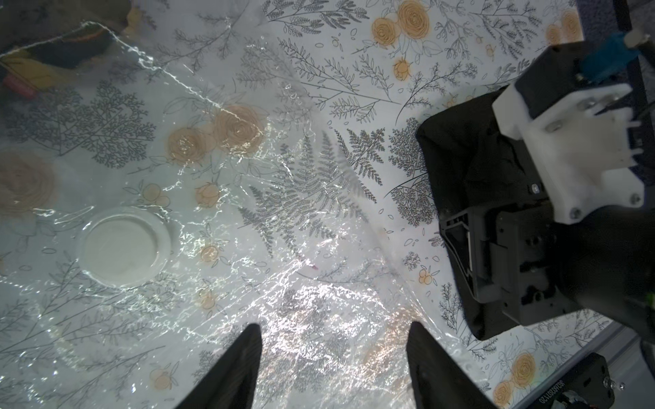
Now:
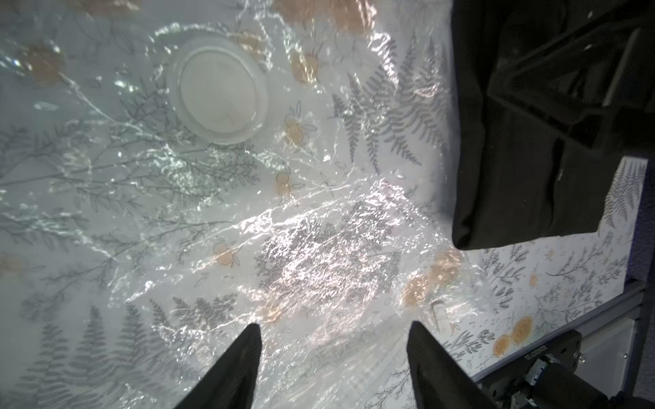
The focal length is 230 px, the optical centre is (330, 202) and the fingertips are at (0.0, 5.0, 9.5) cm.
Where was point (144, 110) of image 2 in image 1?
[70, 275]
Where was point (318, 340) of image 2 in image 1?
out of view
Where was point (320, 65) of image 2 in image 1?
[222, 188]
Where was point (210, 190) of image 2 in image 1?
[139, 322]
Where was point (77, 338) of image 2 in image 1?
out of view
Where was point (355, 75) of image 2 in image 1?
[256, 185]
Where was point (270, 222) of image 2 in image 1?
[202, 336]
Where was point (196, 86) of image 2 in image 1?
[98, 251]
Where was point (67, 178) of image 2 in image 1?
[10, 350]
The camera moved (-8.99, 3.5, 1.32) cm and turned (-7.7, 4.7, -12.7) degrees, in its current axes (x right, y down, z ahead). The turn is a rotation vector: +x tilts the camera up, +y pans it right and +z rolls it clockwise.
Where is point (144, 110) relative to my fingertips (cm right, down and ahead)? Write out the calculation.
Same point in image 1: (70, 275)
Lens distortion: small
Without the rotation = (70, 275) rotated by (7.7, -4.7, 12.7) degrees = (20, 183)
Parallax in x = 20 − 144 = -124 px
Pixels from centre = 20 − 330 = -310 px
Depth = (focal length × move right − pixels from centre × move ahead) ÷ parallax = (230 × (-8.99) − (-310) × 1.32) ÷ (-124) = (-2067.7 − (-409.2)) ÷ (-124) = -1658.5 ÷ (-124) = 13.4 cm
Right of the camera ≈ -10.9 cm
Down from the camera ≈ -5.0 cm
Offset = (right, down, depth) − fingertips = (-10.9, -5.0, 13.4) − (0.0, 5.0, 9.5) = (-10.9, -10.0, 3.9) cm
Would closing now pinch that exact spot? no
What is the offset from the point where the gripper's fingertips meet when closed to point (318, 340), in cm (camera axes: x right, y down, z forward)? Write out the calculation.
Same point in image 1: out of view, so can't triangulate
Estimated depth ≈ 20.1 cm
Right of the camera ≈ -1.0 cm
Down from the camera ≈ 11.3 cm
Offset = (right, down, depth) − fingertips = (-1.0, 11.3, 20.1) − (0.0, 5.0, 9.5) = (-1.0, 6.3, 10.6) cm
Would closing now pinch that exact spot? no
